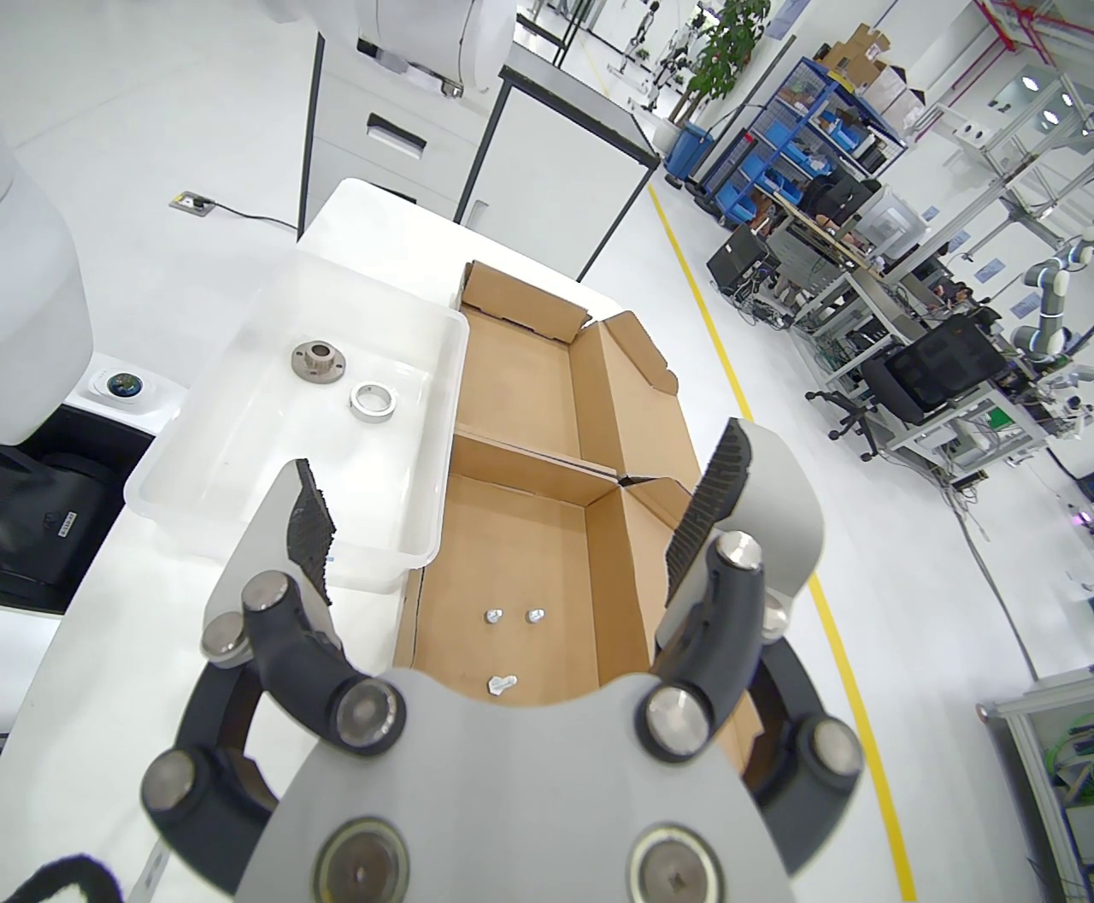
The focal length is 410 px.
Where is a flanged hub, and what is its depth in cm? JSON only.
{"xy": [320, 358], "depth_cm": 43.9}
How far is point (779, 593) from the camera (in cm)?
8.3
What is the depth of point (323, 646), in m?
0.070
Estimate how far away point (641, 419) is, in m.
0.636
